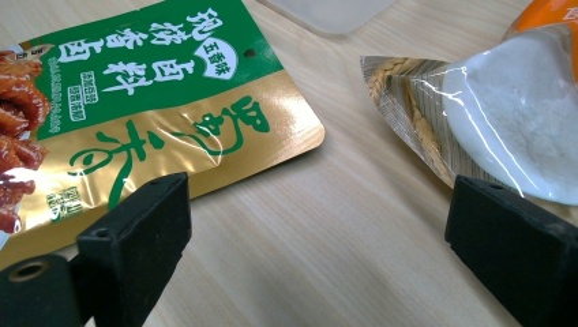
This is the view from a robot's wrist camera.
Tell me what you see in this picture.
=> A green and gold food pouch with Chinese writing and a shiny pouch with a wheat design and white contents lie on a light wood-grain table, with part of a translucent plastic item behind them and two black gripper fingers in front.
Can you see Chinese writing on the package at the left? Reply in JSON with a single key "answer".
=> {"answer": "yes"}
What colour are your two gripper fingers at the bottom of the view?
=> Black
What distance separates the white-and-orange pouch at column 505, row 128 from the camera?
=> 0.130 m
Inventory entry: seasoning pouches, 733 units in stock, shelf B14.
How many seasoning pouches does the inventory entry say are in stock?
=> The entry lists 733 units in stock.
